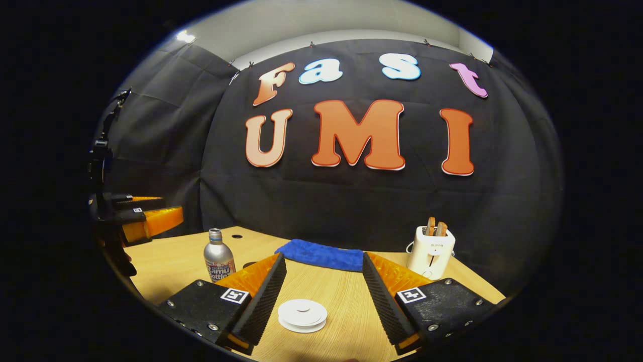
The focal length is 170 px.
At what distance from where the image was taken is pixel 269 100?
0.781 metres

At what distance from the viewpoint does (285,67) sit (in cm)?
77.2

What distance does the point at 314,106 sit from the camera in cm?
67.4

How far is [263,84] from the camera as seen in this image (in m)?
0.813

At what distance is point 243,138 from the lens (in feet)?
2.684

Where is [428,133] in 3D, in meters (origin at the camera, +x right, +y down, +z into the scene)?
(0.400, -0.222, 0.489)

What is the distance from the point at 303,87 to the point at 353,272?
38.58 inches

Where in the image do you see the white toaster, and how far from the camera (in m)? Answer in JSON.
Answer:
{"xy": [430, 250], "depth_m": 0.331}

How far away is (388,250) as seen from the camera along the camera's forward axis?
598 mm

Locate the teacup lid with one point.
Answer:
(302,315)

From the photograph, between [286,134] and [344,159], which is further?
[286,134]

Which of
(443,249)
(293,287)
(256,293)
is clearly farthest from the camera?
(293,287)

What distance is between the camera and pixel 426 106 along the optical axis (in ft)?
1.565

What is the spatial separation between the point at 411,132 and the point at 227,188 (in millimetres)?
985

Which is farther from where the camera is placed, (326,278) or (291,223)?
(291,223)

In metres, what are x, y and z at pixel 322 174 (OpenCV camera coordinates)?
(-0.003, -0.051, 0.669)

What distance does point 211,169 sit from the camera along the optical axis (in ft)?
2.777

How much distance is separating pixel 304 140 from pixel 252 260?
1.980 feet

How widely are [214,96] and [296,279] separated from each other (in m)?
1.410
